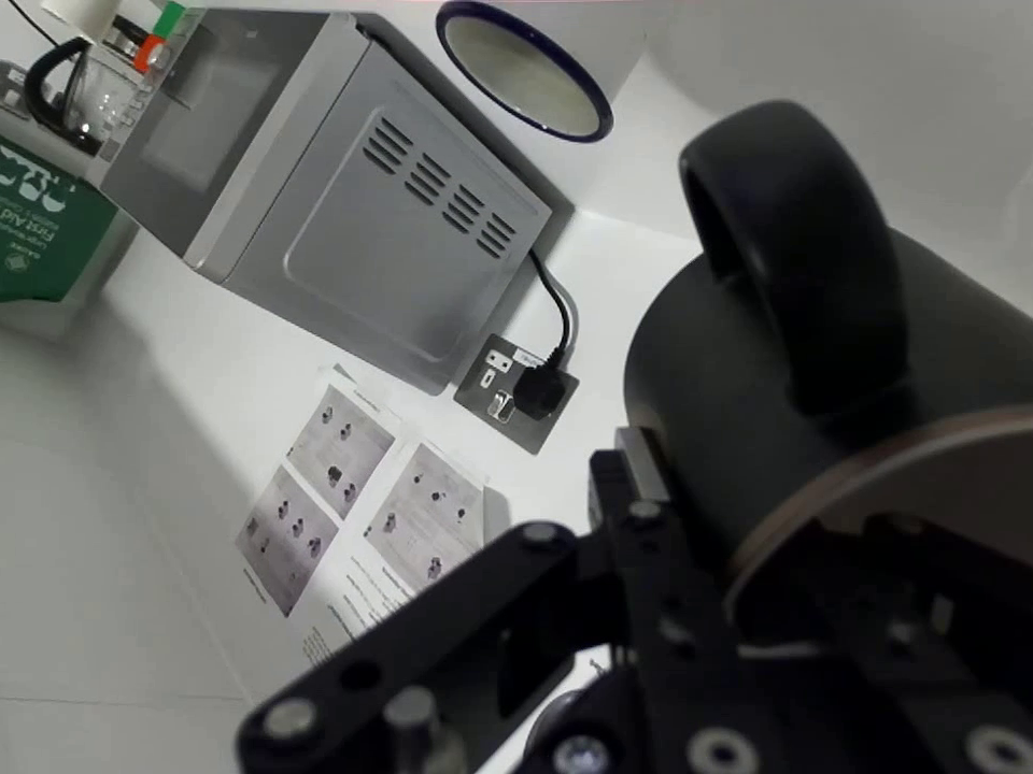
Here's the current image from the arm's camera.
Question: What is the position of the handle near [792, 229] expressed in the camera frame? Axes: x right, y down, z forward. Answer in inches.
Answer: (1.5, -1.0, 4.6)

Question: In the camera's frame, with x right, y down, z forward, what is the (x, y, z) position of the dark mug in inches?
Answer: (2.0, 0.0, 4.9)

